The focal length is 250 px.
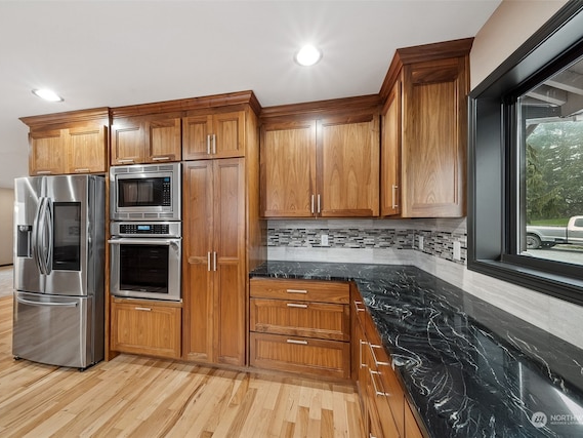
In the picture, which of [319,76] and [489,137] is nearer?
[489,137]

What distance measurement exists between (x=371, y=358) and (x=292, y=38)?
177 cm

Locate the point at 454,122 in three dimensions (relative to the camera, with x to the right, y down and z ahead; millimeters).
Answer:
(964, -574, 1551)

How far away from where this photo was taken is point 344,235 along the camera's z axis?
2.61 meters

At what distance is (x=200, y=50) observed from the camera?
153 centimetres

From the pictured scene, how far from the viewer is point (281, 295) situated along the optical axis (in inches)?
80.8

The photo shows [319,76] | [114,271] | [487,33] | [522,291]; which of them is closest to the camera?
[522,291]

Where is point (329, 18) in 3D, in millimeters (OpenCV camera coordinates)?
(193, -1044, 1329)

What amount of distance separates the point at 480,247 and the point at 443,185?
40cm

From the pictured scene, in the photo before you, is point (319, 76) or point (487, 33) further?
point (319, 76)

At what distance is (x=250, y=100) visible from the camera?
81.9 inches

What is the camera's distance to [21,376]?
205cm

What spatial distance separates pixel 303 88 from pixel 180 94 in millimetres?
1023

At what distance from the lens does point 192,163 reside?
2160 mm

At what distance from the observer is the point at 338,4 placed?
1.25 m

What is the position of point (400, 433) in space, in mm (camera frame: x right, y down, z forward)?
(332, 660, 794)

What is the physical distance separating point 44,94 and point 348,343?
312cm

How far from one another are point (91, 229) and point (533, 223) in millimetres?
3070

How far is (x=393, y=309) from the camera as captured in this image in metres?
1.29

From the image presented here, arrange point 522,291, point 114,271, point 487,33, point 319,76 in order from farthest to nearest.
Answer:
1. point 114,271
2. point 319,76
3. point 487,33
4. point 522,291

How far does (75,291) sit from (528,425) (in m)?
2.89

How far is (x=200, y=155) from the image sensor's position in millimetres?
2146
